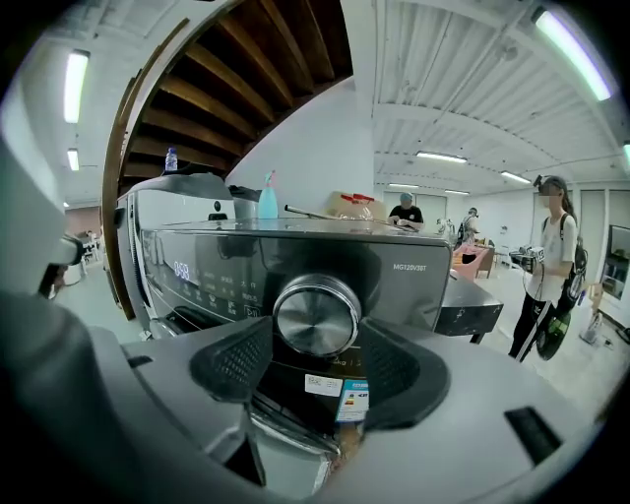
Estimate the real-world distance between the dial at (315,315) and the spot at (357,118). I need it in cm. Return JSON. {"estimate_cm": 214.8}
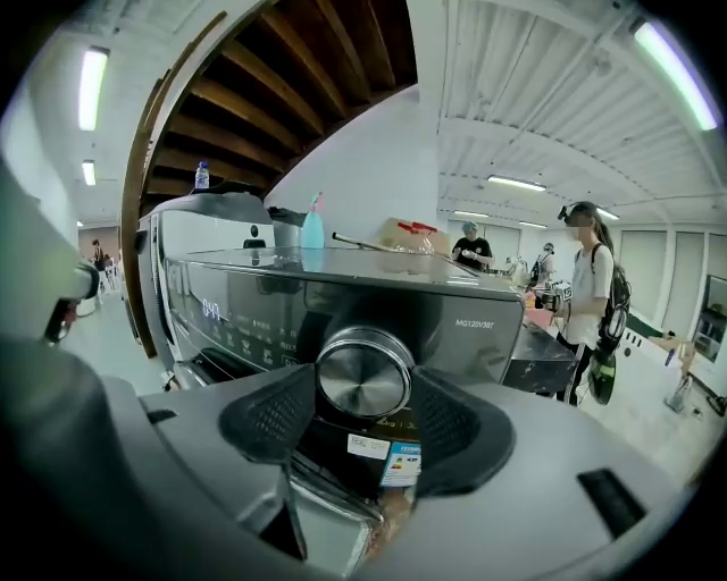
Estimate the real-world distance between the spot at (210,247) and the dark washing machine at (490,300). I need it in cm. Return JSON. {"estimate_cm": 74.1}
